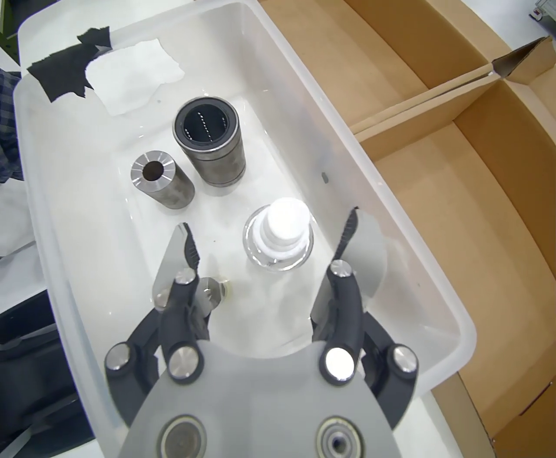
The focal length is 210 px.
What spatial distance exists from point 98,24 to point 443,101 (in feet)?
1.51

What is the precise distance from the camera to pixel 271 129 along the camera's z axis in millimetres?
229

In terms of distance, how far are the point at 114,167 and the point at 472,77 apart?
379mm

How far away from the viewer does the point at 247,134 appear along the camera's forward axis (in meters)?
0.24

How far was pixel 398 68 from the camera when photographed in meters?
0.26

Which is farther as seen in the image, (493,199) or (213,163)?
(493,199)

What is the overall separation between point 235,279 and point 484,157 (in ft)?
1.04

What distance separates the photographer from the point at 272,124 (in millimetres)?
223

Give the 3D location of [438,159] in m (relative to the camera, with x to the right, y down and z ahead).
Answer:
(0.194, -0.070, 0.230)

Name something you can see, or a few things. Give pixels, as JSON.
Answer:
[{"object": "upright white stepped plastic fitting", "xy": [285, 216]}, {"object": "clear plastic tray", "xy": [305, 87]}]

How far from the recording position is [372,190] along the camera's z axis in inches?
4.71

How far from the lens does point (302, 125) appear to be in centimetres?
16.1

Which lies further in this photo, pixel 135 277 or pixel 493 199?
pixel 493 199

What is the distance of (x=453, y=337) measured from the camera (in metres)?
0.10

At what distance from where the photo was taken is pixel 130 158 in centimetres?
22.9

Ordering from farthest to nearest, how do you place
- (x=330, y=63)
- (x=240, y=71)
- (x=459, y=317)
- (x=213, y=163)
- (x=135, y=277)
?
(x=330, y=63), (x=240, y=71), (x=135, y=277), (x=213, y=163), (x=459, y=317)

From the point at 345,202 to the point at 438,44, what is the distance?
0.798 feet

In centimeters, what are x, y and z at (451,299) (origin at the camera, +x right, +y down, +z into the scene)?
(9.7, 4.3, 10.5)
